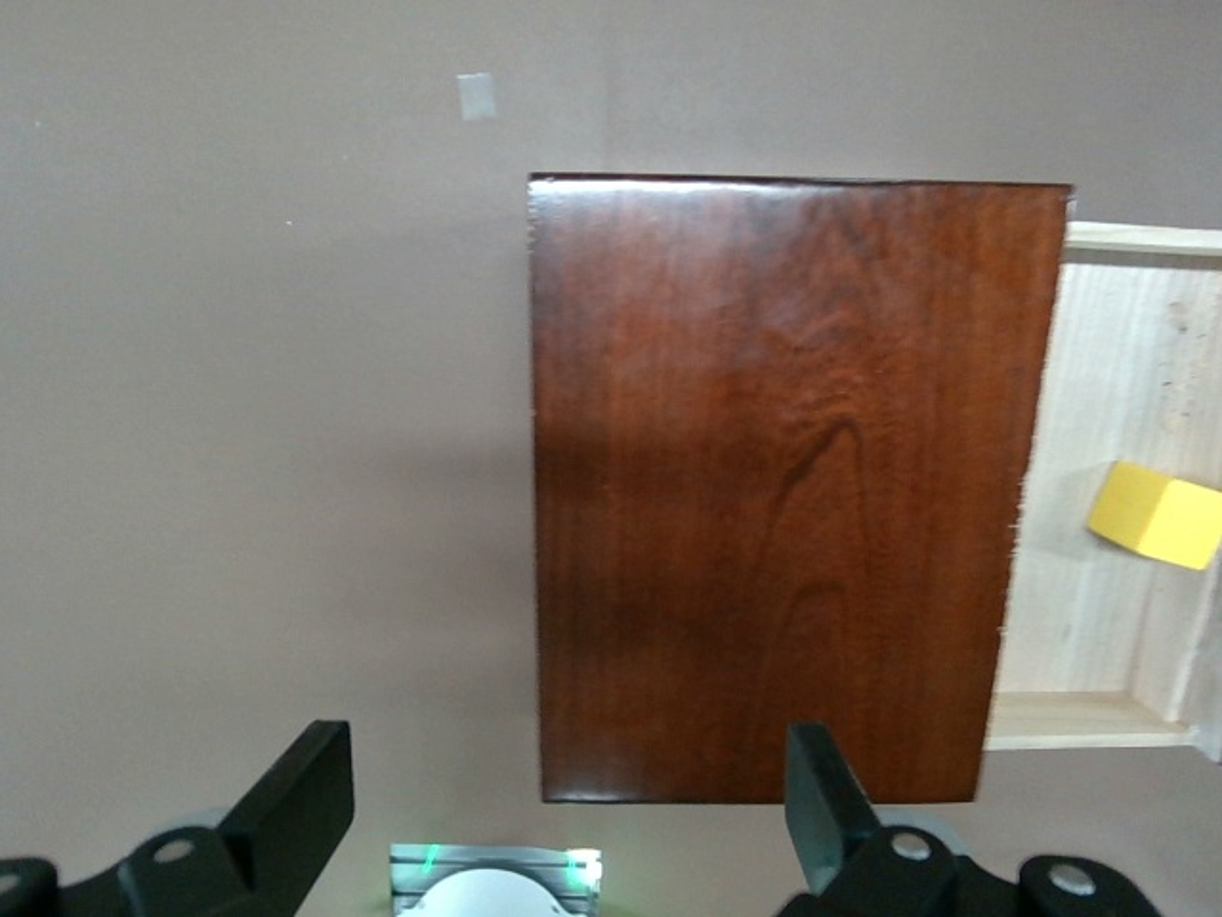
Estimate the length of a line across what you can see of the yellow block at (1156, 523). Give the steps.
Real size ≈ 4.8 cm
Opposite edges: (1147, 554), (1171, 478)
Apparent size = √((1171 - 1147)² + (554 - 478)²) = 80 px
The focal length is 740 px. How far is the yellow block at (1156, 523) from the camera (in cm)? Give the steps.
Distance from the camera = focal length · real size / apparent size = 740 · 4.8 / 80 = 44.4 cm
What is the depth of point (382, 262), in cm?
55.1
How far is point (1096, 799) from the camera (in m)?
0.675
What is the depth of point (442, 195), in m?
0.540
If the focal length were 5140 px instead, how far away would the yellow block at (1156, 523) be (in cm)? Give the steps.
Distance from the camera = focal length · real size / apparent size = 5140 · 4.8 / 80 = 308.4 cm
